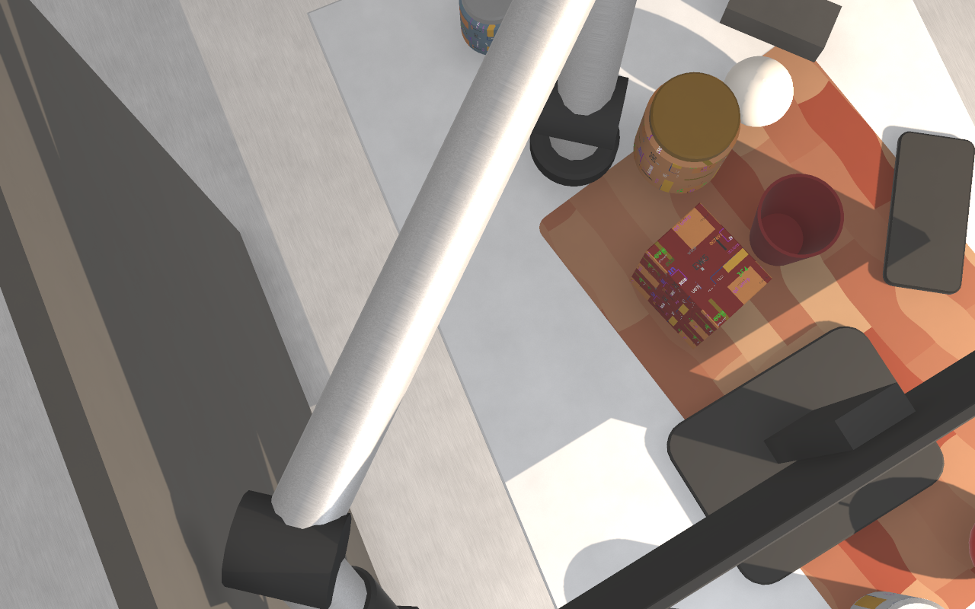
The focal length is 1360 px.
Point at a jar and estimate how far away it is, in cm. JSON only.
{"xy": [686, 132], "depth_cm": 119.7}
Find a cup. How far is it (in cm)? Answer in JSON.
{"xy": [796, 220], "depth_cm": 130.5}
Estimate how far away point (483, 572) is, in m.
1.966
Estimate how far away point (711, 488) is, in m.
1.263
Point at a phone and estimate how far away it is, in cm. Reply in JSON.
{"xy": [928, 213], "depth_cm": 130.3}
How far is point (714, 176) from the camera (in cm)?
130.4
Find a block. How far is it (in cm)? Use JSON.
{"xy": [785, 23], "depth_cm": 129.9}
